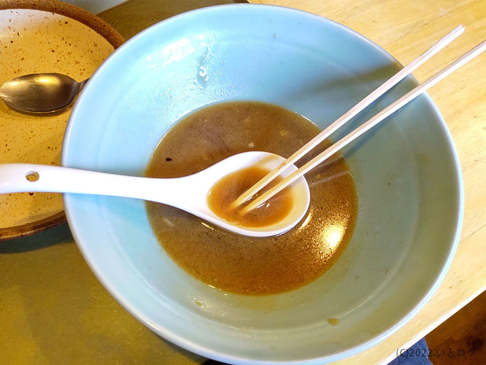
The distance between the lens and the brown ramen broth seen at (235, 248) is 262 millimeters.
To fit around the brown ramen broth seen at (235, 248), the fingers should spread 125 millimeters.
